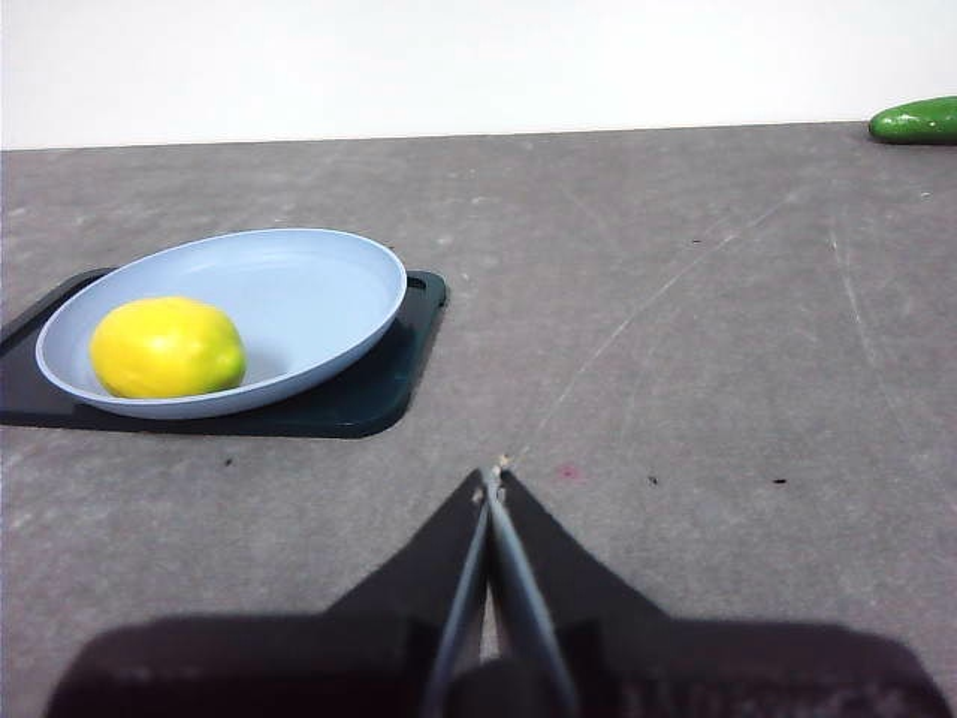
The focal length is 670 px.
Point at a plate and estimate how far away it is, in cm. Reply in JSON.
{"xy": [310, 298], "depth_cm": 42.6}
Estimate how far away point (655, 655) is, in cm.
5.4
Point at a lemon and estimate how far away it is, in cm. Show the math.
Position in the image: (160, 347)
Endpoints: (88, 347), (242, 347)
Size in the image = 242 - 88 = 154 px
Physical size ≈ 7.0 cm
Distance from the camera = focal length × physical size / size in the image = 670 × 7.0 / 154 = 30.5 cm
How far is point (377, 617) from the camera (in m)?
0.059
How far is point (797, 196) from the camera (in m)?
0.552
